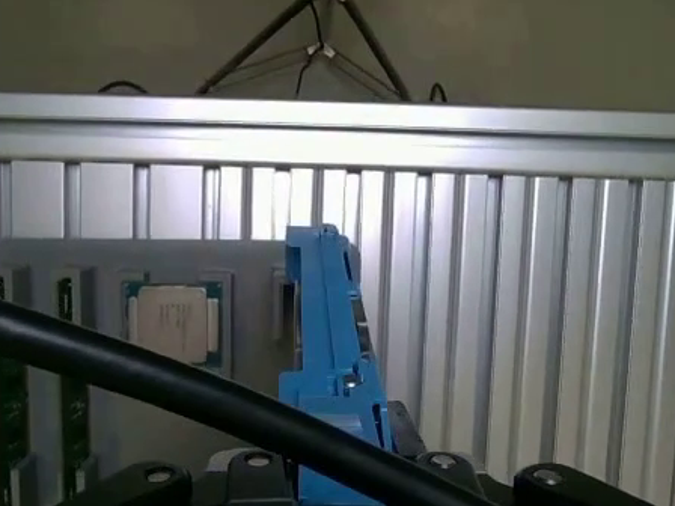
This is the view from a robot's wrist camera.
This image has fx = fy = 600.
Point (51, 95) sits 320 millimetres from the camera.
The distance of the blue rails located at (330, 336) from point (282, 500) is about 76 millimetres.
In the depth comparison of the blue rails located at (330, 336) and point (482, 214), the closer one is the blue rails located at (330, 336).
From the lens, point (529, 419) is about 354 millimetres away.
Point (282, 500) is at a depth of 92 millimetres.
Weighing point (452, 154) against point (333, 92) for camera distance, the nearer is point (452, 154).
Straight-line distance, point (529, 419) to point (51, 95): 331 millimetres.
